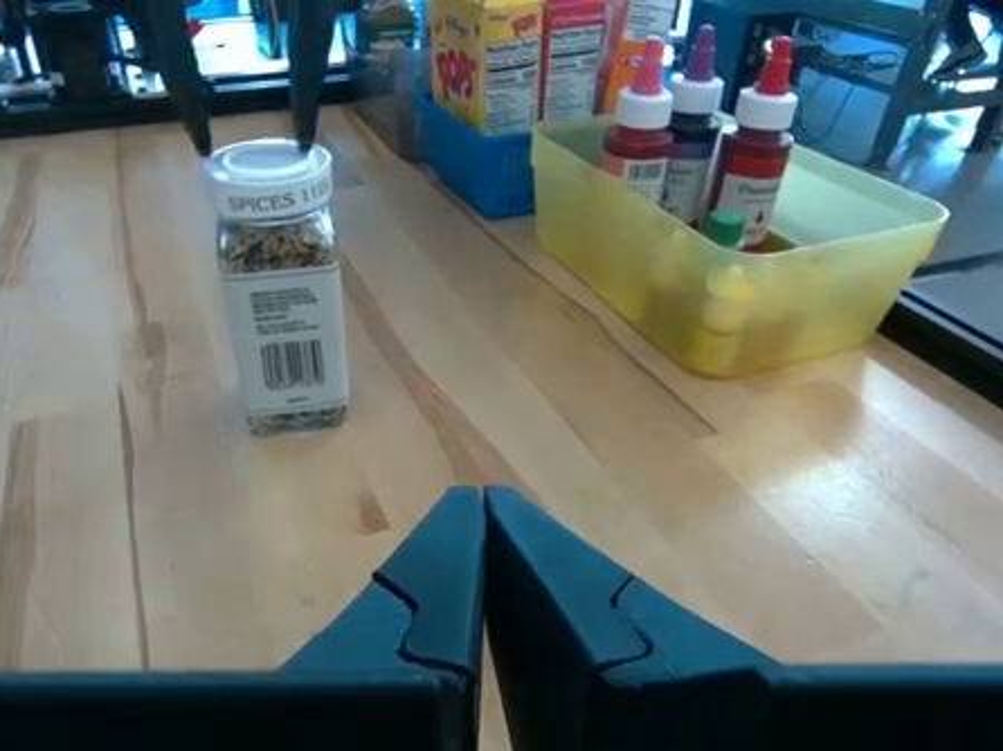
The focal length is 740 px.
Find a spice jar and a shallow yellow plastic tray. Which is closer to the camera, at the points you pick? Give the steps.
Spice jar: pixel (273, 183), depth ≈ 24.1 cm
Shallow yellow plastic tray: pixel (747, 313), depth ≈ 31.0 cm
Compare the depths: 24.1 < 31.0
Answer: spice jar
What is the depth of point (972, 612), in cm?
23.4
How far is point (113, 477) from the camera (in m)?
0.28
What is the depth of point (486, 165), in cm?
45.0
